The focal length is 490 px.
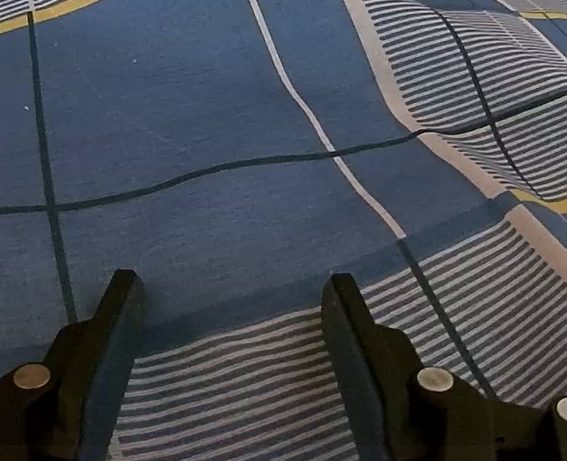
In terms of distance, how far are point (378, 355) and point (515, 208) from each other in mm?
85

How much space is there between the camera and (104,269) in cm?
12.0

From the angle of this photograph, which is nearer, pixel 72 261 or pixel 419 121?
pixel 72 261

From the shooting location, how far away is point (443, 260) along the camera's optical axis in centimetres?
13.9

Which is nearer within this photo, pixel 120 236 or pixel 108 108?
pixel 120 236

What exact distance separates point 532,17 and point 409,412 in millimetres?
305

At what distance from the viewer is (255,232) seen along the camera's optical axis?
137 mm

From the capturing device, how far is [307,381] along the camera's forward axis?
0.113 meters

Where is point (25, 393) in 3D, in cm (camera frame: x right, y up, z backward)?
(-4.1, -2.9, -7.0)

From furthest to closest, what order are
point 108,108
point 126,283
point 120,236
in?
point 108,108
point 120,236
point 126,283

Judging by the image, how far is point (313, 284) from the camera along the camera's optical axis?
130 mm

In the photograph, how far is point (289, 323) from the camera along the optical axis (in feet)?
0.399

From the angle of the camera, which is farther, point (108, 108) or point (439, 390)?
point (108, 108)

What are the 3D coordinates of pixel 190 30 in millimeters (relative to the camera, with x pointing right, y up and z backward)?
(-36, 78, -178)

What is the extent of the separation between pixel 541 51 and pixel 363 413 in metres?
0.251

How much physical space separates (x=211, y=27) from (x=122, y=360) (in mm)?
138

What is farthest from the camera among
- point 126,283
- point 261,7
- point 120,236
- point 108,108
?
point 261,7

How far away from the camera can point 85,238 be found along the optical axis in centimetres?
12.4

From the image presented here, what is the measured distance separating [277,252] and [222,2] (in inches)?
4.30

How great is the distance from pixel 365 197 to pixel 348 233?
1.6 cm

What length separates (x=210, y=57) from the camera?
0.177 metres

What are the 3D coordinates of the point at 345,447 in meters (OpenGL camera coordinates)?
(0.015, -0.051, -0.104)

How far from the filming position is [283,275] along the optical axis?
13.0 cm
